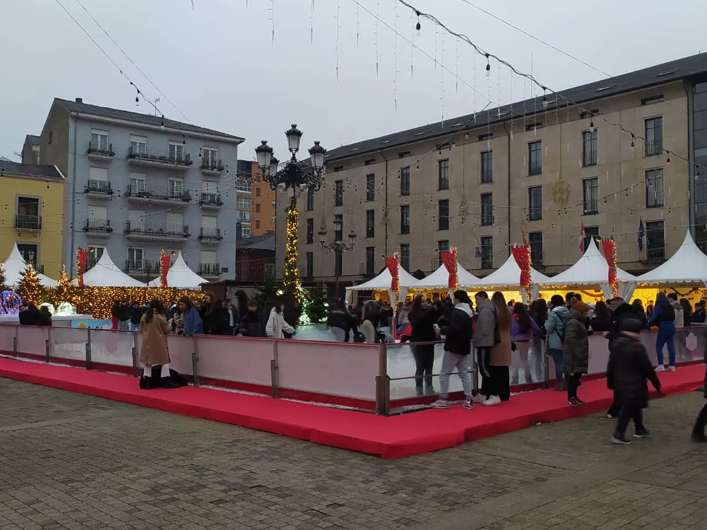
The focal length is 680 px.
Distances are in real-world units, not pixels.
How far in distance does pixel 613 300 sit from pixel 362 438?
688cm

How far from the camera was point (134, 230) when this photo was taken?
1788 inches

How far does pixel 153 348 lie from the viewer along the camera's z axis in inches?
442

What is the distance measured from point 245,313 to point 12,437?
5.25 m

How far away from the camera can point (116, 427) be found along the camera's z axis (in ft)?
28.8

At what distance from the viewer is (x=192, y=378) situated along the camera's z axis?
1194cm

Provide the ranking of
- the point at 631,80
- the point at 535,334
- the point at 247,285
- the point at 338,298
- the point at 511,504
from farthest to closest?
the point at 631,80 > the point at 247,285 > the point at 338,298 > the point at 535,334 > the point at 511,504

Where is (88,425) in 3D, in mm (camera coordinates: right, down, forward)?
(-3444, 2095, 8860)

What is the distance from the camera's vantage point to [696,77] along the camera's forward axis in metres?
32.2

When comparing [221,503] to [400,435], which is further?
[400,435]

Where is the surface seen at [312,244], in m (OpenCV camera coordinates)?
(-3.25, -1.58, 53.38)

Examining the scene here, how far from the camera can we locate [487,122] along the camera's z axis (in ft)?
126

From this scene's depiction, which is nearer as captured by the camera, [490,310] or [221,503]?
[221,503]

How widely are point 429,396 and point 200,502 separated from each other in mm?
4606

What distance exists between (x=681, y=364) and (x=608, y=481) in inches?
394

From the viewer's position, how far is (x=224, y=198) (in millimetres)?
49740

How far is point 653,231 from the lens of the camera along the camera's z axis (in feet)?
109

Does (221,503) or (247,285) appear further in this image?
(247,285)

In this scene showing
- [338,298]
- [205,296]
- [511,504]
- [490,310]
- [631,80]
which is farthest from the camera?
[631,80]

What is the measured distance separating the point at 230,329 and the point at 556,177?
1136 inches

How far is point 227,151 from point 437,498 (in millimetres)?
47095

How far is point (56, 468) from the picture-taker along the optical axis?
6.53 meters

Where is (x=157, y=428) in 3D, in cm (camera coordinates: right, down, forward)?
(-249, 208, 864)
